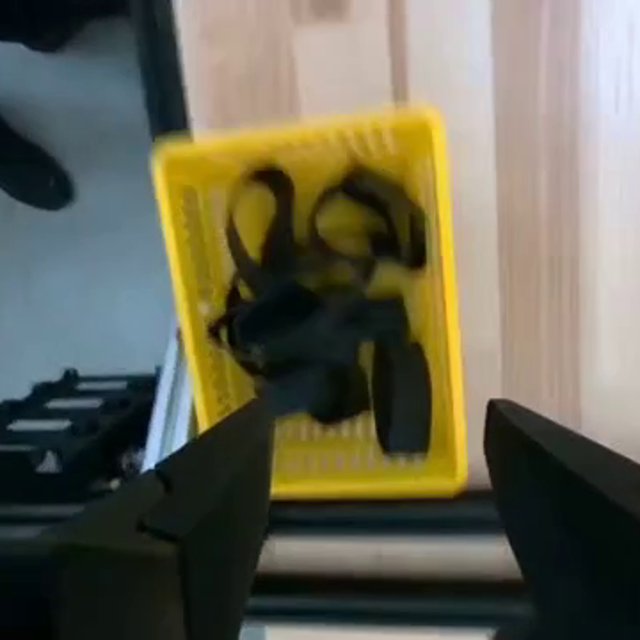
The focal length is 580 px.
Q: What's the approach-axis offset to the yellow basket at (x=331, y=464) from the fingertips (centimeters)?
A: 12.9 centimeters
